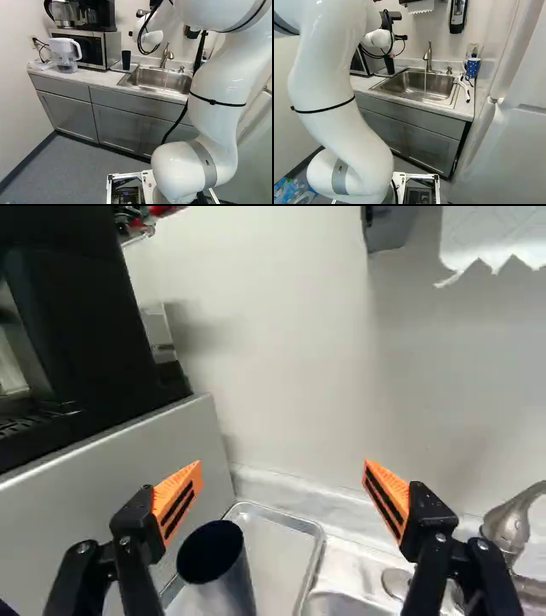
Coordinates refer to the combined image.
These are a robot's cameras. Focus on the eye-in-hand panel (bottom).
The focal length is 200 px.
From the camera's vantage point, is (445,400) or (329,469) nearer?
(445,400)

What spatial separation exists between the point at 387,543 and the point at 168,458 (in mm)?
460

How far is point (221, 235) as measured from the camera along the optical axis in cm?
36.0

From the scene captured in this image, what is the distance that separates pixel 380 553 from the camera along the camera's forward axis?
0.409 m

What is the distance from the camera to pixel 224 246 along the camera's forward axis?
36.5cm

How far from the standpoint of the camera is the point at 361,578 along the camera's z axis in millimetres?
373

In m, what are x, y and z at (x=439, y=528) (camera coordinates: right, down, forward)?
(0.080, 0.056, 0.102)

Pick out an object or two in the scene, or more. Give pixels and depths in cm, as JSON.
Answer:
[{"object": "tray", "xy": [278, 551], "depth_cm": 43.3}]

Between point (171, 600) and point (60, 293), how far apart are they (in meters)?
0.490

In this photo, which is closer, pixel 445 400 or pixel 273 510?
pixel 445 400

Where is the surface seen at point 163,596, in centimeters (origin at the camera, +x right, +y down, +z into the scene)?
(-20.5, 31.2, 35.3)

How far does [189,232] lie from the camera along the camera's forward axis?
0.381m

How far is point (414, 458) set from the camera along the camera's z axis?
1.213 feet

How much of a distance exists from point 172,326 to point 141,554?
20.18 inches

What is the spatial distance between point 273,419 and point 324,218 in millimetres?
349

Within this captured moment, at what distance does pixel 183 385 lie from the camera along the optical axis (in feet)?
1.287

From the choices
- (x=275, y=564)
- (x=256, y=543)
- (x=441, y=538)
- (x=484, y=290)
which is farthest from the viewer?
(x=256, y=543)

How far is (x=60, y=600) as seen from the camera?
7.8cm
